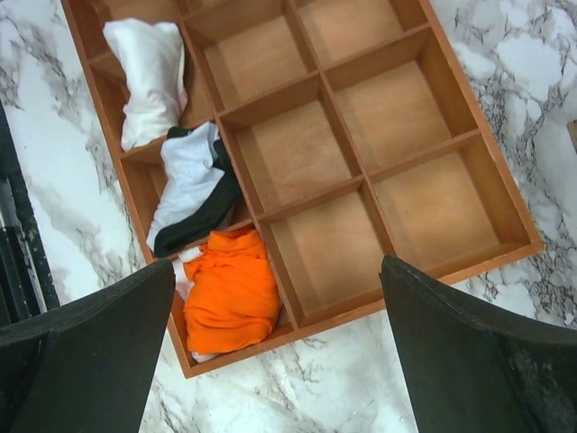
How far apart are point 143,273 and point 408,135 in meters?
0.238

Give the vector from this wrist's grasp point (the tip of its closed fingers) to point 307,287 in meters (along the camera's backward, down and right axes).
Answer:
(-0.139, 0.036, 0.020)

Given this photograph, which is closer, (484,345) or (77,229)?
(484,345)

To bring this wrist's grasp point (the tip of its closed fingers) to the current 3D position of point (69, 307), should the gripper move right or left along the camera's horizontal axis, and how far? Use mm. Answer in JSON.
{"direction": "left", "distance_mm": 53}

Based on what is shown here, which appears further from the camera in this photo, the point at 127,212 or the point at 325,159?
the point at 127,212

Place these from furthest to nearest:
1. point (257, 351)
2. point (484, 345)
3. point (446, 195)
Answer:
point (446, 195) > point (257, 351) > point (484, 345)

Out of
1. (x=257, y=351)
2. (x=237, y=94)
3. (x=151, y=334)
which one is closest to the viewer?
(x=151, y=334)

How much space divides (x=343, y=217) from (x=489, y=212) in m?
0.112

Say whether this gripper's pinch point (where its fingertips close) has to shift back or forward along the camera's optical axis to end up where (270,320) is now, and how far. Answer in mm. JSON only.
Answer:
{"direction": "forward", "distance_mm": 116}

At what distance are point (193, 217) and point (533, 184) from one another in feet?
0.870

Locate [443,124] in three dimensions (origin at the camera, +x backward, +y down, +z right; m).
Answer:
(-0.285, -0.076, 0.123)

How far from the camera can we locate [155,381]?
0.997 feet

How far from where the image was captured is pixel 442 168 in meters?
0.282

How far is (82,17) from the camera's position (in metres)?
0.302

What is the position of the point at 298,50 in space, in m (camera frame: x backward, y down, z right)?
(-0.306, -0.145, 0.007)

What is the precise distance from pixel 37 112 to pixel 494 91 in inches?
16.36

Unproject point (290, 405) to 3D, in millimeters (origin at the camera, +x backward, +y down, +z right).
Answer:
(-288, 153, 0)

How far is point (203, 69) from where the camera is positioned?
29.0 centimetres

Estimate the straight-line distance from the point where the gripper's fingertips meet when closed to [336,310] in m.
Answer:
0.130

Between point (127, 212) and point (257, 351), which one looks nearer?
point (257, 351)

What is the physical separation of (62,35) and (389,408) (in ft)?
1.480

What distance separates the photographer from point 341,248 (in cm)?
28.8

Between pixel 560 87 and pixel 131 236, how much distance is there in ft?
1.247

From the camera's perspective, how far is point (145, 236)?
263mm

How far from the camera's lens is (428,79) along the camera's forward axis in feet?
0.941

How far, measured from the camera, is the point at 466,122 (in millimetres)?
252

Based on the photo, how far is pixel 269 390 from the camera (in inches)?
11.44
